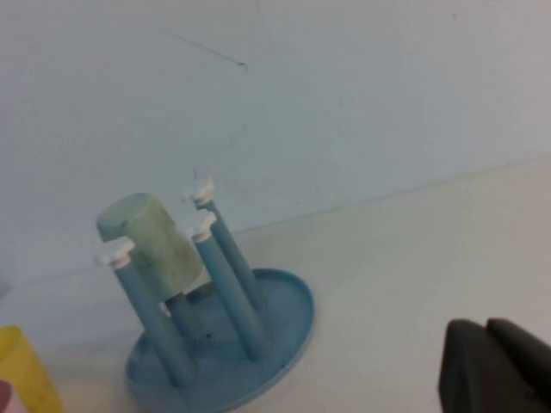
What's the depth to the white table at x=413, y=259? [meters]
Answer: 0.500
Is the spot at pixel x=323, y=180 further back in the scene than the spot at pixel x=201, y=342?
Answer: Yep
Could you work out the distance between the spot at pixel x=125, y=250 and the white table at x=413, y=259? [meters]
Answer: 0.267
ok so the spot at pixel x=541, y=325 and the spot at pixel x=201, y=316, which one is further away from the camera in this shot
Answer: spot at pixel x=201, y=316
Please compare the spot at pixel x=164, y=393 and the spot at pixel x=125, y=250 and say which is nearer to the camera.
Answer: spot at pixel x=125, y=250
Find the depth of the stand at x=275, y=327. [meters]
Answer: 0.480
